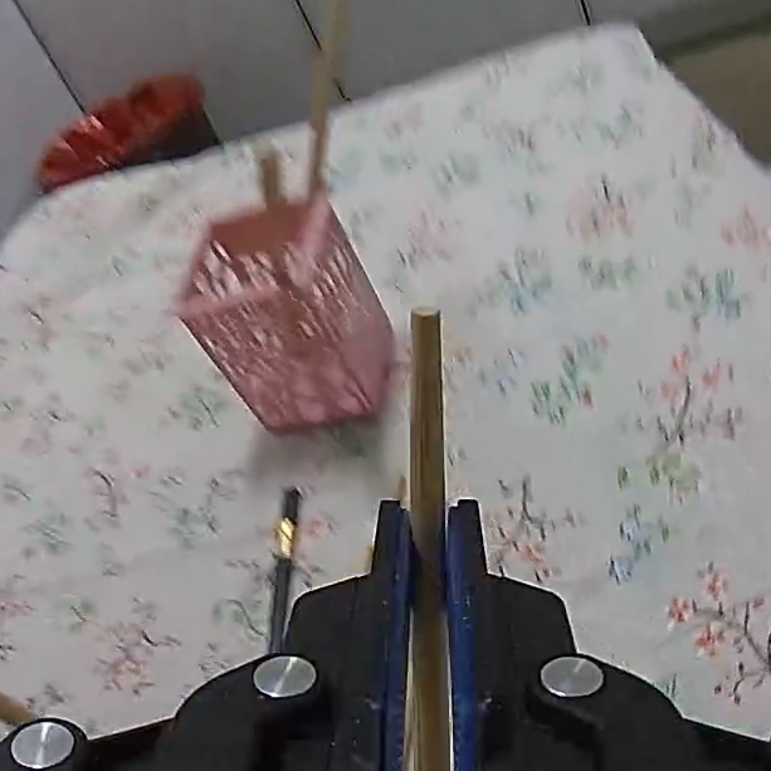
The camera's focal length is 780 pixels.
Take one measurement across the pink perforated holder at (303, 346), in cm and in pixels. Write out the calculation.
True span ~ 11.8 cm
Edge pixels: (233, 217), (336, 421)
Apparent span = sqrt((336 - 233)**2 + (421 - 217)**2) = 229 px
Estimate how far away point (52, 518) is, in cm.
42.4
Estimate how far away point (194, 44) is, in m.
1.07
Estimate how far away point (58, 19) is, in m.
1.01
